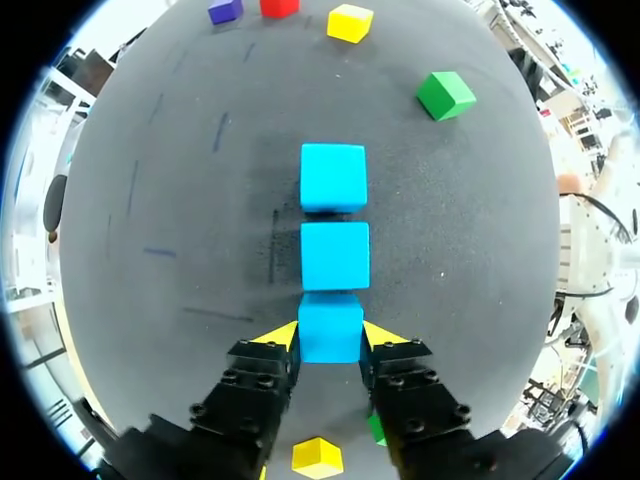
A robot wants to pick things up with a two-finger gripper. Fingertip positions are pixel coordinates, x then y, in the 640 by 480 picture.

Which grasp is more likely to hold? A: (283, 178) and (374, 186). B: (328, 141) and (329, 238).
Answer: A

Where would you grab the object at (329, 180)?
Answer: [[281, 187], [375, 189]]

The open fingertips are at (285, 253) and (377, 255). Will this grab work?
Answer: Yes

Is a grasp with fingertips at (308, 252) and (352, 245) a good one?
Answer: No

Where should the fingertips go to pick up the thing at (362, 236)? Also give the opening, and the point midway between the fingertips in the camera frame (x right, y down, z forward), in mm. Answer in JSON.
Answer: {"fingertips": [[284, 253], [378, 252]], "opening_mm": 52, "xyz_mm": [2, 5, 114]}

